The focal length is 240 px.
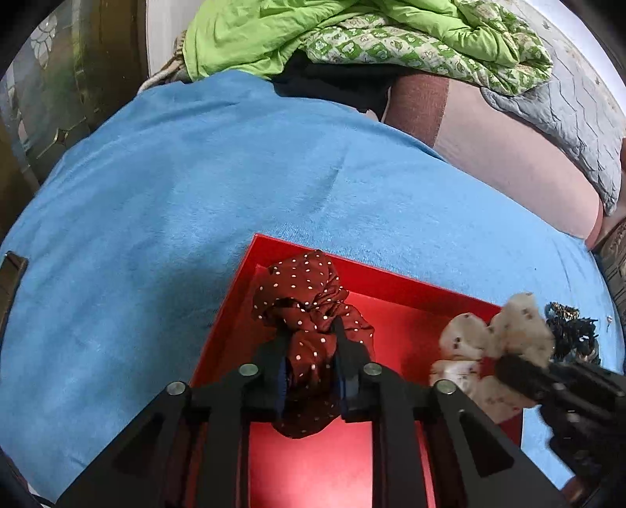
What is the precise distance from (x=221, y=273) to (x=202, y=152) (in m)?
0.173

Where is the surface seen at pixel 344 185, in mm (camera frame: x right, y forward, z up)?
(36, 255, 84)

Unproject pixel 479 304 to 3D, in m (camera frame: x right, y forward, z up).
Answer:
(0.138, 0.161, -0.036)

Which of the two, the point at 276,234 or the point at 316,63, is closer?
the point at 276,234

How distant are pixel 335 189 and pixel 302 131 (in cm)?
13.0

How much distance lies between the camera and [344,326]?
113 millimetres

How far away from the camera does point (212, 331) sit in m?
0.114

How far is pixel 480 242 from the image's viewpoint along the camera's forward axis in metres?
0.255

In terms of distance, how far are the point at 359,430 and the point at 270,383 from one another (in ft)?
0.298

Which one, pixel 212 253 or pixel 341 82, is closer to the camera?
pixel 212 253

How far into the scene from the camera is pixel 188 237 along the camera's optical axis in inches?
7.10

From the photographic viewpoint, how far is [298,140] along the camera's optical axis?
0.953 ft

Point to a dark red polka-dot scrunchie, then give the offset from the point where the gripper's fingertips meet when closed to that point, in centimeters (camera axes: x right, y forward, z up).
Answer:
[305,289], offset (-0.3, -1.6, 2.1)

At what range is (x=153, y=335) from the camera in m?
0.133

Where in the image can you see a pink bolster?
(508, 156)

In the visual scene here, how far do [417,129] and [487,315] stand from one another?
0.380 metres

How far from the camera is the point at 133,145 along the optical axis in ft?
0.776

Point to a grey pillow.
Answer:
[567,105]

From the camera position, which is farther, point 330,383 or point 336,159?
point 336,159

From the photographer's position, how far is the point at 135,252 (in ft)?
0.535

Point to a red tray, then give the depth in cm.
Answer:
(414, 289), 16.3 cm
